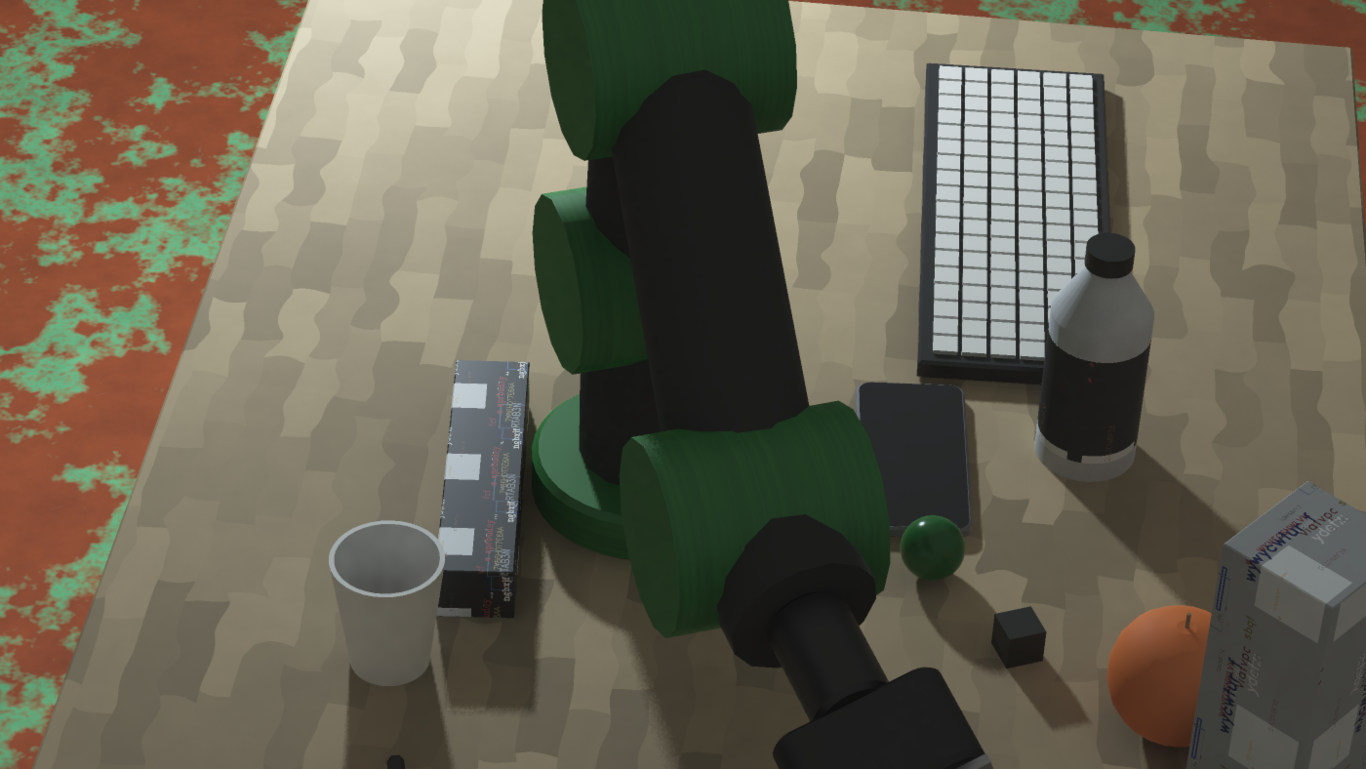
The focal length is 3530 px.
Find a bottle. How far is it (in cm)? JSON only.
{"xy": [1095, 366], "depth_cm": 218.1}
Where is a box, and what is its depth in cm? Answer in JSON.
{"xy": [484, 489], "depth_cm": 215.8}
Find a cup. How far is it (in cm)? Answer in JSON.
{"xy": [387, 598], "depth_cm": 201.7}
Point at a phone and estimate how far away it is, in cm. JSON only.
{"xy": [919, 450], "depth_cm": 224.5}
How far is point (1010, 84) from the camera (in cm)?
256.4
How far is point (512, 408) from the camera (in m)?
2.220
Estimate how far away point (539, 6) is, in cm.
265.6
